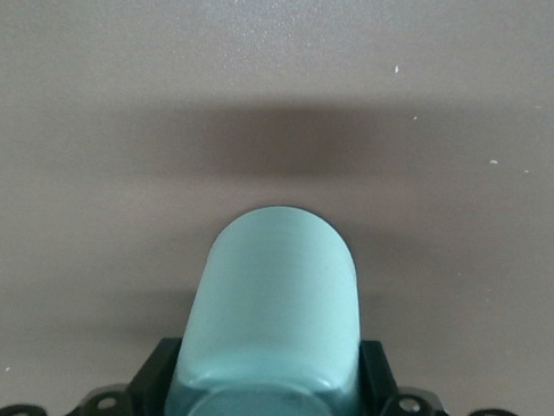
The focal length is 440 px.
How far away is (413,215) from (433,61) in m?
0.06

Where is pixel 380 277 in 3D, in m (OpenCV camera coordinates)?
(0.046, 0.031, 0.191)

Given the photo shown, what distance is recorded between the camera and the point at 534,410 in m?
0.21

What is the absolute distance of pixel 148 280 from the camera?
0.20m

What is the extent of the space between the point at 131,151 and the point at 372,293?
0.12 meters

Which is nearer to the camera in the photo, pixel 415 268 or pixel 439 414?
pixel 439 414

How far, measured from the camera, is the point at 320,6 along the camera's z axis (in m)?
0.16

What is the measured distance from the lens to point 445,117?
0.550ft

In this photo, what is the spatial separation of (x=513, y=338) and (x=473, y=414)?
0.11m

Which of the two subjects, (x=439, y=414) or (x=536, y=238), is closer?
(x=439, y=414)

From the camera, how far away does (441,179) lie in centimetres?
17.5

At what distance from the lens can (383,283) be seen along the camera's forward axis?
0.19m

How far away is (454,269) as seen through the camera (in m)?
0.19

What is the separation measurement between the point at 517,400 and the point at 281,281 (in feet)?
0.49

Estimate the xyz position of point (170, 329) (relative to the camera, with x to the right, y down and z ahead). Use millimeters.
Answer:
(-49, 56, 206)

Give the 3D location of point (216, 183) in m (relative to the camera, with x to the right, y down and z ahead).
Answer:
(-0.024, -0.010, 0.182)

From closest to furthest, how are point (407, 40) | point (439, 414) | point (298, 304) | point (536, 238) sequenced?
point (439, 414)
point (298, 304)
point (407, 40)
point (536, 238)

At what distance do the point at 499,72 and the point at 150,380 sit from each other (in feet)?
0.53

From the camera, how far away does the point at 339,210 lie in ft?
0.60

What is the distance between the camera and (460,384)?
8.14 inches

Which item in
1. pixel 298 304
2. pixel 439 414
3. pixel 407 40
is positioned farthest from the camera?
pixel 407 40

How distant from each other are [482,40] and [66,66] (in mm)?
158

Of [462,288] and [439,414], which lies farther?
[462,288]
